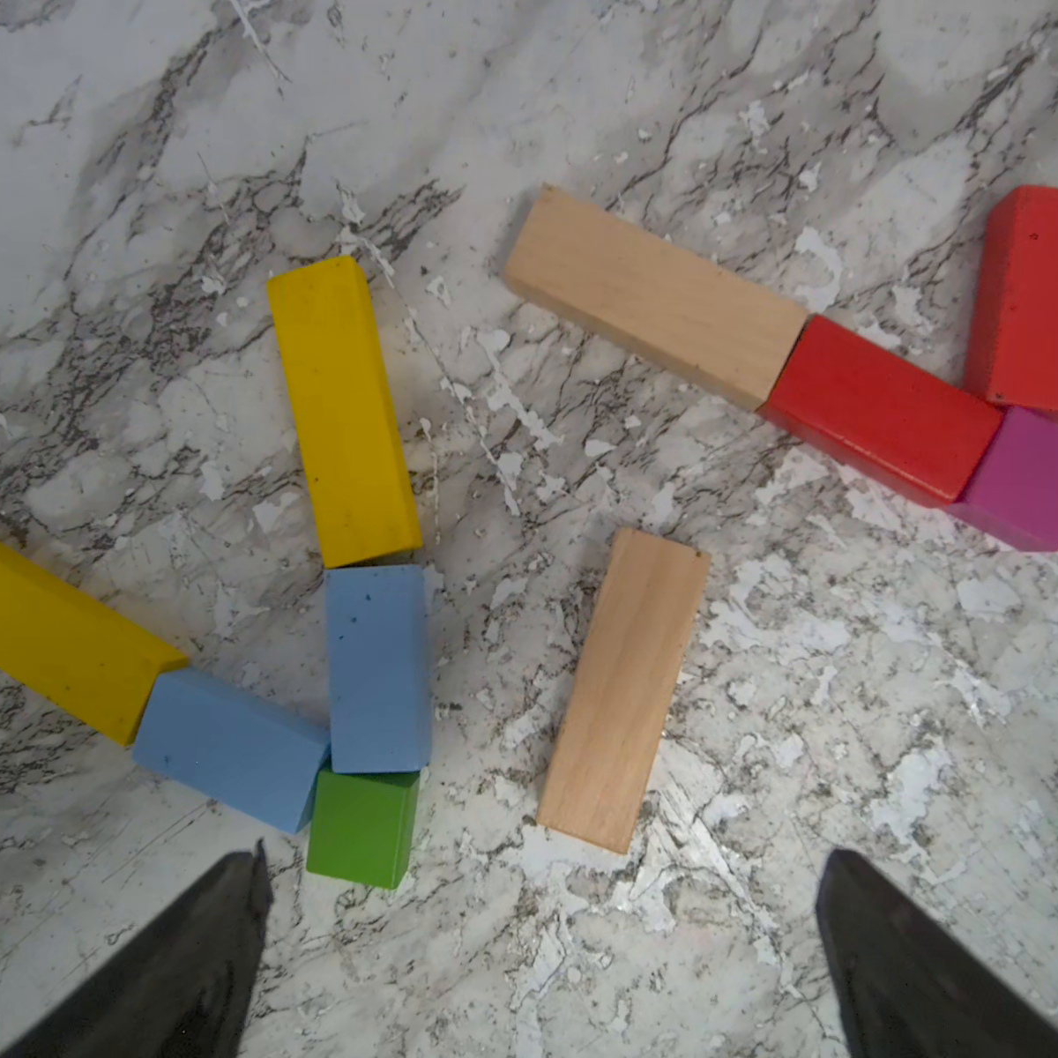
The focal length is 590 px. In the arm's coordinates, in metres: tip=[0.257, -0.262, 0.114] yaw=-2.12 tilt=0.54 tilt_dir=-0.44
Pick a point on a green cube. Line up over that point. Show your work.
Green cube: pixel (363, 806)
Spot straight below the gripper: (547, 724)
Gap right in the picture: about -0.057 m
Gap up in the picture: about -0.021 m
Picture right, in the arm's axes = (cos(yaw), sin(yaw)) = (cos(-2.12), sin(-2.12)) = (-0.522, -0.853)
Picture up, in the arm's axes = (-sin(yaw), cos(yaw)) = (0.853, -0.522)
Move = gap right * picture right + gap up * picture up = -0.057 * (-0.522, -0.853) + (-0.021) * (0.853, -0.522) = (0.012, 0.060) m
New position = tip + move = (0.257, -0.262) + (0.012, 0.060) = (0.269, -0.202) m
Distance to move = sqrt(0.012^2 + 0.060^2) = 0.061 m
Lined up to begin with (within 0.02 m)? 0.061 >= 0.02, so no
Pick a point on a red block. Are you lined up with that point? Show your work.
Red block: pixel (1051, 240)
Spot straight below the gripper: (547, 724)
Gap right in the picture: about 0.148 m
Gap up in the picture: about 0.136 m
Picture right, in the arm's axes = (cos(yaw), sin(yaw)) = (cos(-2.12), sin(-2.12)) = (-0.522, -0.853)
Picture up, in the arm's axes = (-sin(yaw), cos(yaw)) = (0.853, -0.522)
Move = gap right * picture right + gap up * picture up = 0.148 * (-0.522, -0.853) + 0.136 * (0.853, -0.522) = (0.039, -0.197) m
New position = tip + move = (0.257, -0.262) + (0.039, -0.197) = (0.296, -0.459) m
Distance to move = sqrt(0.039^2 + (-0.197)^2) = 0.201 m
Lined up (within 0.02 m)? 0.201 >= 0.02, so no
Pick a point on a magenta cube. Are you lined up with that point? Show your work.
Magenta cube: pixel (1022, 501)
Spot straight below the gripper: (547, 724)
Gap right in the picture: about 0.137 m
Gap up in the picture: about 0.065 m
Picture right, in the arm's axes = (cos(yaw), sin(yaw)) = (cos(-2.12), sin(-2.12)) = (-0.522, -0.853)
Picture up, in the arm's axes = (-sin(yaw), cos(yaw)) = (0.853, -0.522)
Move = gap right * picture right + gap up * picture up = 0.137 * (-0.522, -0.853) + 0.065 * (0.853, -0.522) = (-0.016, -0.151) m
New position = tip + move = (0.257, -0.262) + (-0.016, -0.151) = (0.241, -0.413) m
Distance to move = sqrt((-0.016)^2 + (-0.151)^2) = 0.152 m
Lined up (within 0.02 m)? 0.152 >= 0.02, so no
